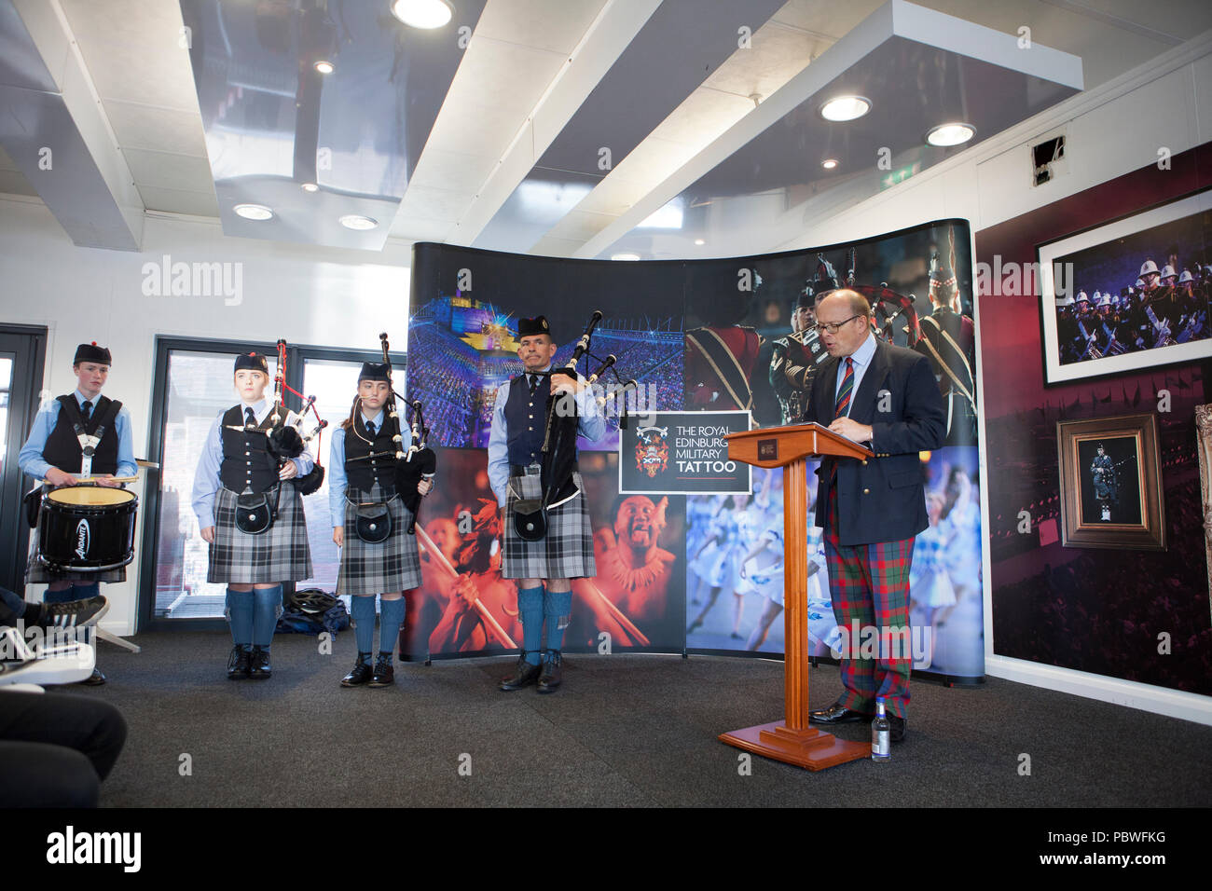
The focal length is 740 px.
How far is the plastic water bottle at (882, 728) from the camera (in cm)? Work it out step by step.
Endpoints: (882, 697), (880, 761)
Real size ≈ 21.7 cm
Size in pixels = √((882 - 880)² + (761 - 697)²) = 64 px
Distance from the camera = focal length · real size / size in pixels = 740 · 21.7 / 64 = 250.9 cm
